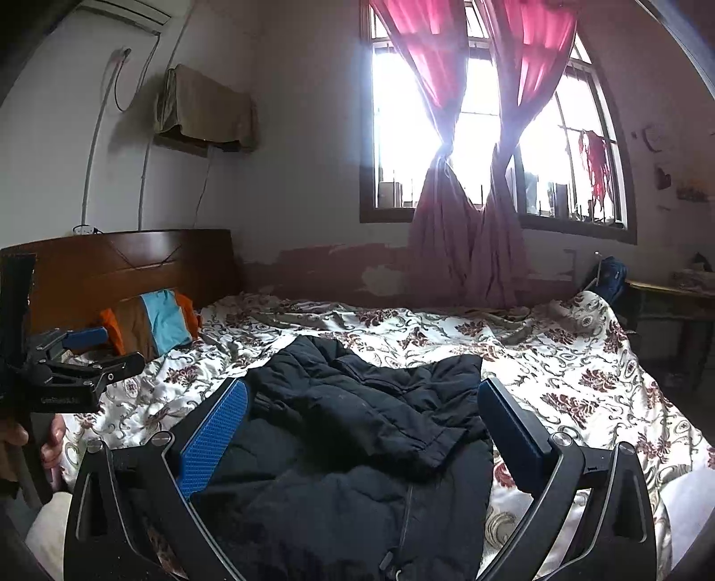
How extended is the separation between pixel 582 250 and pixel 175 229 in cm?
211.4

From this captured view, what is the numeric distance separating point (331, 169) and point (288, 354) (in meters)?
1.157

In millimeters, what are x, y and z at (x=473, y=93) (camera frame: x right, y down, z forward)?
(632, -1137, 1085)

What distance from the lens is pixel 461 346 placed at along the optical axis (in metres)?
0.712

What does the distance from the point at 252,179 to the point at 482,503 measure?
178.3 cm

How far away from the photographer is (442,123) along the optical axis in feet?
3.804

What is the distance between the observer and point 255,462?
0.313 m

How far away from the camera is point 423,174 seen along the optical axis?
1.300 m

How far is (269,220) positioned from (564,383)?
63.25 inches

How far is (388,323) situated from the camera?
1.083 m

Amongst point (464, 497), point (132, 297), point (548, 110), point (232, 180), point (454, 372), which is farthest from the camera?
point (232, 180)

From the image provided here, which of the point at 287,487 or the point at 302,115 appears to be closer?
the point at 287,487

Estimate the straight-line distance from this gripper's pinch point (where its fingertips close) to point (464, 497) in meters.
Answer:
0.256

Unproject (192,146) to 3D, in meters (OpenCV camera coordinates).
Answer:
(-0.935, -0.871, 1.161)

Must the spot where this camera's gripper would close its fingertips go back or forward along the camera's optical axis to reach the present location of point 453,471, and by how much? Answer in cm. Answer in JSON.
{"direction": "forward", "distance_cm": 16.5}

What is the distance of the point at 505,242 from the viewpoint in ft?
3.815

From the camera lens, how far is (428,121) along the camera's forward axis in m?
1.200

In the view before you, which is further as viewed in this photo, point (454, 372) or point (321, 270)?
point (321, 270)

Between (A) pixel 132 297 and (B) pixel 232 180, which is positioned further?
(B) pixel 232 180

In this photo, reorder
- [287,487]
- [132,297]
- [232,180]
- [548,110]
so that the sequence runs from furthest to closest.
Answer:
1. [232,180]
2. [548,110]
3. [132,297]
4. [287,487]

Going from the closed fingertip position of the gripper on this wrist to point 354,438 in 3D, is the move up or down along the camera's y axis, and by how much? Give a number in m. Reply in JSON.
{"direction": "down", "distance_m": 0.160}

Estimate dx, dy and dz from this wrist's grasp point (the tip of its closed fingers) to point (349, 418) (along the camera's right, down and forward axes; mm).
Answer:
(-14, 139, 256)

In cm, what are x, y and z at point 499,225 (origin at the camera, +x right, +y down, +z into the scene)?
(67.9, -36.2, 116.3)

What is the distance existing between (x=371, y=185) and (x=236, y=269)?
94.6cm

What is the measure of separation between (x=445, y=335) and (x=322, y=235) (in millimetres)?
855

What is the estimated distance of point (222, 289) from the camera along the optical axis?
1.449 meters

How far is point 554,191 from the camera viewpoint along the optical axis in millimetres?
1108
